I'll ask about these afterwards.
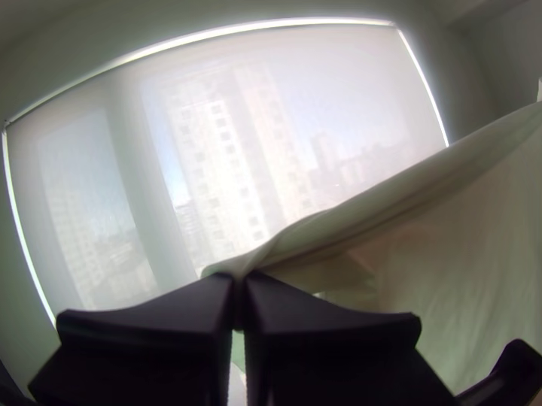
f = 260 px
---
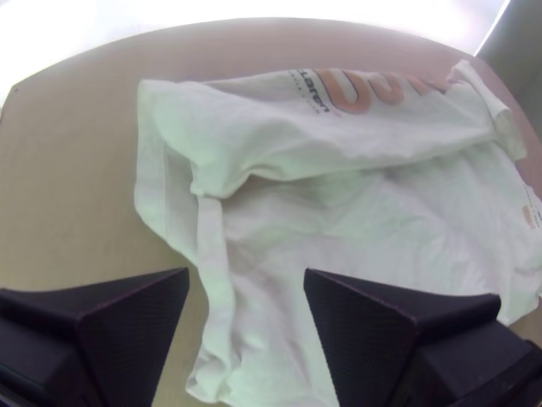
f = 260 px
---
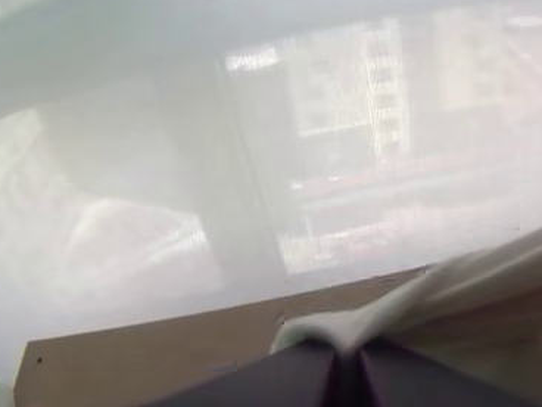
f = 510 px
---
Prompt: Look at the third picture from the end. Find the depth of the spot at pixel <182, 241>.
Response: 818 millimetres.

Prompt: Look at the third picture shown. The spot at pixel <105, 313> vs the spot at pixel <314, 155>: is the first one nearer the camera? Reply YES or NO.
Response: NO.

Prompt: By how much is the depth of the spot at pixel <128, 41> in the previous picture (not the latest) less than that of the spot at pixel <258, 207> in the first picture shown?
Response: 560 millimetres.

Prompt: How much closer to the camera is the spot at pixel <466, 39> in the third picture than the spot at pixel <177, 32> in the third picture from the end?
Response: 334 millimetres.

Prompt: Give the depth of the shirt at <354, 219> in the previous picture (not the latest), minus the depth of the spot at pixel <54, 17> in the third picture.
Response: -264 millimetres.

